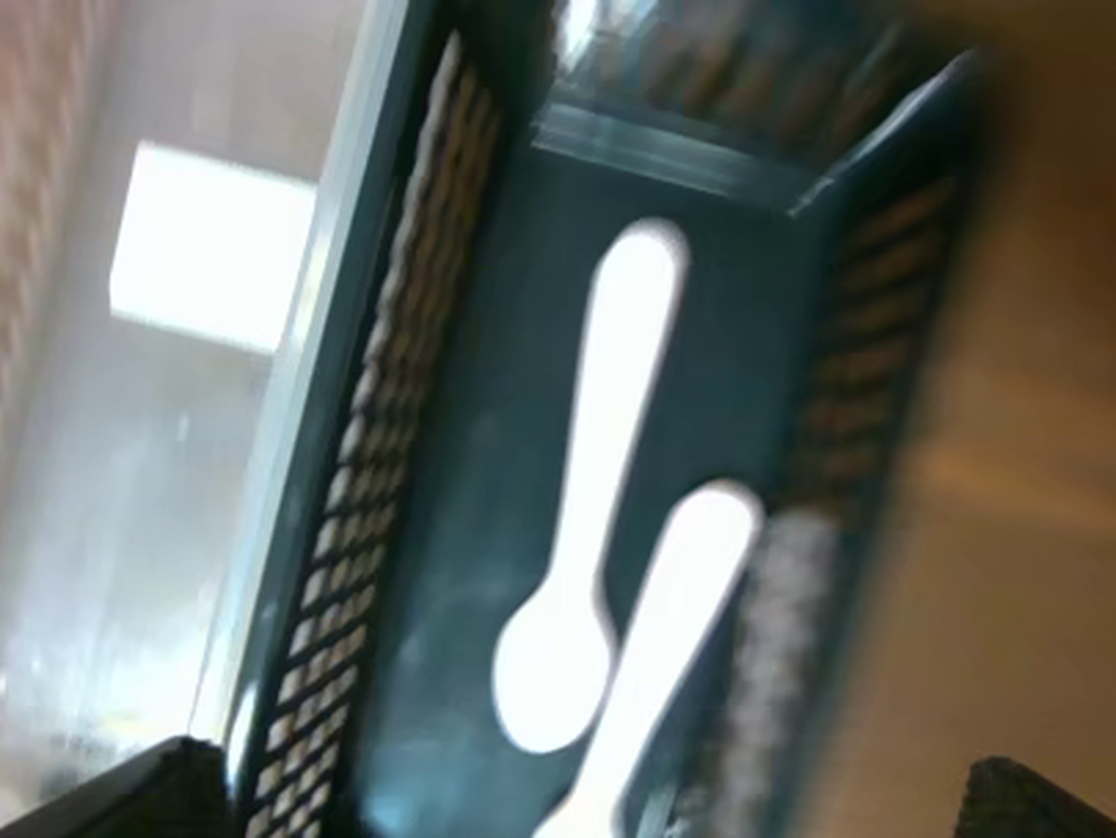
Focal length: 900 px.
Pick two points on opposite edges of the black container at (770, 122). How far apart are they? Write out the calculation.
Physical span ≈ 12.3 cm
Edge pixels: (302, 436), (856, 582)
Span in pixels = sqrt((856 - 302)^2 + (582 - 436)^2) = 573 px
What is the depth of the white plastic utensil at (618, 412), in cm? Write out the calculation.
Physical span ≈ 16.4 cm
Edge pixels: (528, 751), (669, 224)
Span in pixels = sqrt((669 - 528)^2 + (751 - 224)^2) = 546 px
Distance = focal length * physical span / span in pixels = 900 * 16.4 / 546 = 27.0 cm
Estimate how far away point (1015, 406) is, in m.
0.269
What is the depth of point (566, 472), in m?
0.270
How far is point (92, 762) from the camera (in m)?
0.286
